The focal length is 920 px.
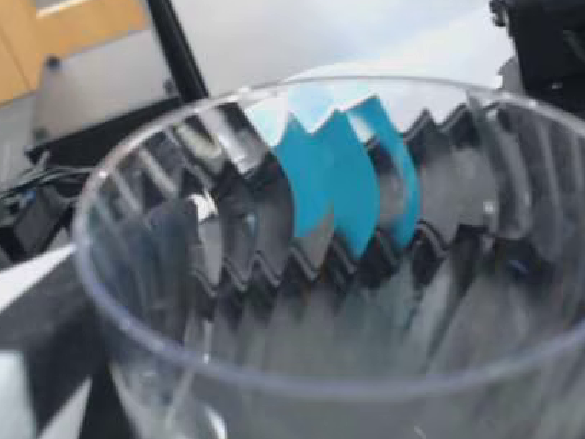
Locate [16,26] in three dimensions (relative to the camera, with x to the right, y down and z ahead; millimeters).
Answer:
(-1106, -775, 3753)

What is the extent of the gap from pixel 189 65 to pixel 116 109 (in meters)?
1.667

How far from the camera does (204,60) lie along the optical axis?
82.0cm

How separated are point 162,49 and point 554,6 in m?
0.337

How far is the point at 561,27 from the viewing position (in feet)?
1.827

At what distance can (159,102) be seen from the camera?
2307mm

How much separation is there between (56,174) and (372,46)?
0.322m

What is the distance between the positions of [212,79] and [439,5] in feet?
0.779

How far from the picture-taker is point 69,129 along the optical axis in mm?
2371

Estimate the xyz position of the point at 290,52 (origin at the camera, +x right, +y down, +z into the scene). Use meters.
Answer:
(-0.002, -0.158, 0.867)

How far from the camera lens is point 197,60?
810 millimetres

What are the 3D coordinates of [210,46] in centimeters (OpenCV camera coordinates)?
(-7.3, -15.4, 82.0)

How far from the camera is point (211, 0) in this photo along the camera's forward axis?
80.7cm

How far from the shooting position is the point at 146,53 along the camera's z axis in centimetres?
277.2

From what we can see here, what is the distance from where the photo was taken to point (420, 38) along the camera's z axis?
905mm

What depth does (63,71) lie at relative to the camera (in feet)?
9.521
